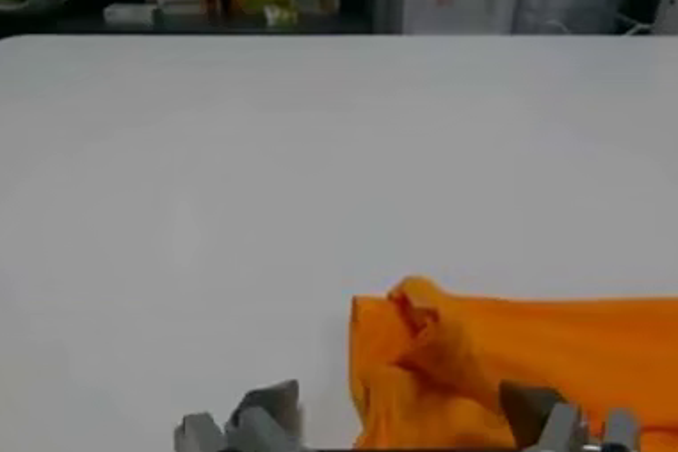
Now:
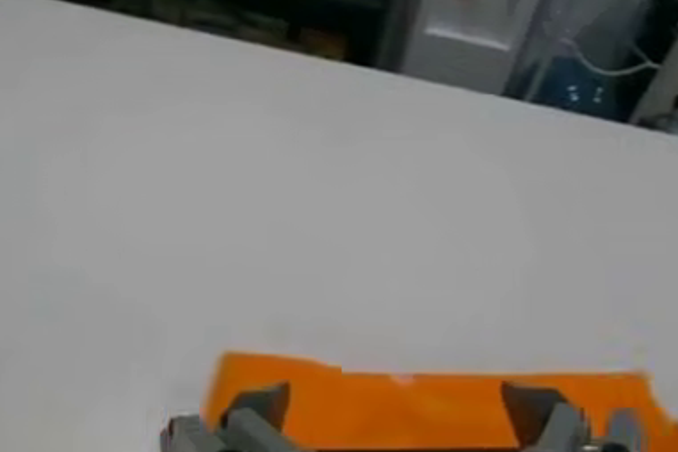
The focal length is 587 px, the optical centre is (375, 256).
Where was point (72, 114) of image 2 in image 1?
[88, 116]
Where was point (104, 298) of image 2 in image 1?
[152, 255]
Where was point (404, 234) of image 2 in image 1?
[451, 154]
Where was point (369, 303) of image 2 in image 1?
[433, 216]
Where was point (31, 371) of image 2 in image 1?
[88, 329]
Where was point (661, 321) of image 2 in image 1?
out of view
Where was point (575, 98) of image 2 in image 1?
hidden
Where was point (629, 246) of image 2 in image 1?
out of view
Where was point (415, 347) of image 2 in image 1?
[495, 245]
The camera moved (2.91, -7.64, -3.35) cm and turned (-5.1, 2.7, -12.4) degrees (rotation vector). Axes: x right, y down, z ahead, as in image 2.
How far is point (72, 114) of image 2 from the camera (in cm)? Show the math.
Same point in image 1: (88, 116)
Lens distortion: small
Corrected for the turn = (88, 116) rotated by (5.1, -2.7, 12.4) degrees = (89, -10)
Shift in y = -10 - 114 = -124 px
Pixels from centre = -10 - 256 = -266 px
Depth = (focal length * move down - pixels from centre * move ahead) / shift = (587 * (-7.64) - (-266) * (-3.35)) / (-124) = (-4484.68 - 891.1) / (-124) = -5375.78 / (-124) = 43.4 cm
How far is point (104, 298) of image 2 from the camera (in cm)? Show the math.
Same point in image 1: (152, 255)
Lens distortion: small
Corrected for the turn = (152, 255) rotated by (5.1, -2.7, 12.4) degrees = (129, 150)
Shift in y = 150 - 298 = -148 px
Pixels from centre = 150 - 256 = -106 px
Depth = (focal length * move down - pixels from centre * move ahead) / shift = (587 * (-7.64) - (-106) * (-3.35)) / (-148) = (-4484.68 - 355.1) / (-148) = -4839.78 / (-148) = 32.7 cm
